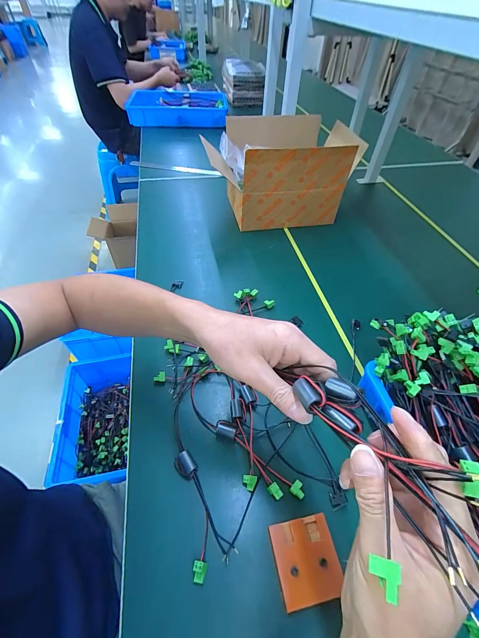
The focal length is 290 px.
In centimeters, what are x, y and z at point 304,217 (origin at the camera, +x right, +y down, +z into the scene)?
(17.3, -27.3, 77.1)

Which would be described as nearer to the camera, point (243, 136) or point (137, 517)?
point (137, 517)

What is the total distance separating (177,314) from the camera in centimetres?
29.7

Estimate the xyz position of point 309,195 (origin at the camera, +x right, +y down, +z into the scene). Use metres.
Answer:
(0.174, -0.307, 0.718)

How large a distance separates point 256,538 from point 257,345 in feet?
0.86

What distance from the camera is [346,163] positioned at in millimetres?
675

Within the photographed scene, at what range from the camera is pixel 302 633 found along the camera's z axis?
0.977 ft

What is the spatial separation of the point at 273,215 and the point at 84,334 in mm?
843

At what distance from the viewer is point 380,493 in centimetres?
18.4

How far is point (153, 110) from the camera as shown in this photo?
4.095 feet

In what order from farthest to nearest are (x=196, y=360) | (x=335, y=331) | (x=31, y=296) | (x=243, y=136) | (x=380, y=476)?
(x=243, y=136) → (x=335, y=331) → (x=196, y=360) → (x=31, y=296) → (x=380, y=476)

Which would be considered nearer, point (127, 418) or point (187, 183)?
point (187, 183)

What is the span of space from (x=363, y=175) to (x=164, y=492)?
1.10 m

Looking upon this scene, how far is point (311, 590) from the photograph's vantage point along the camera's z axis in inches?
12.50

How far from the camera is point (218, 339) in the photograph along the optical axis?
27.0 cm

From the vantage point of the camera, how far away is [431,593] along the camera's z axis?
0.523 ft

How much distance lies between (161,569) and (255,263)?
1.855 ft

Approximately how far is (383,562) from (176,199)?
0.95m

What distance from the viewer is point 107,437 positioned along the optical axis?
1003 millimetres

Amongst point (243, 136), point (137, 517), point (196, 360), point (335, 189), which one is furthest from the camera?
point (243, 136)

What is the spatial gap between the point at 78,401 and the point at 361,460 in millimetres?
1133

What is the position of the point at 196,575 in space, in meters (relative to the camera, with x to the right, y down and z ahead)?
(-0.048, 0.285, 0.320)

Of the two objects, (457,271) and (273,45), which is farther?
(273,45)
